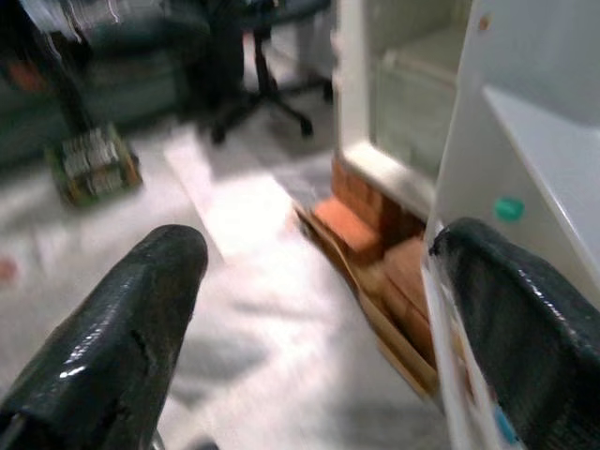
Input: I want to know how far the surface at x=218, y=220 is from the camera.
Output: Around 1131 mm
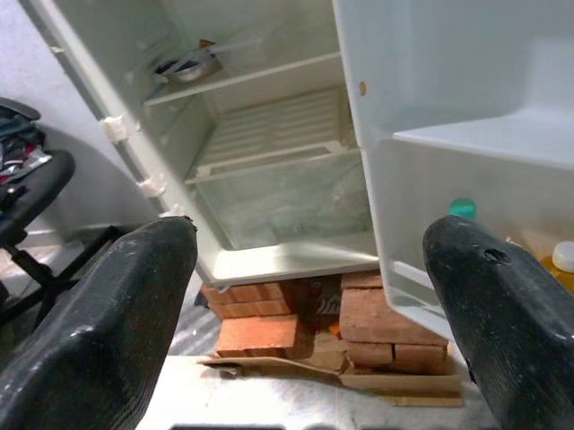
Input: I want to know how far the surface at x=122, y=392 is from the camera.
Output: Around 62 mm
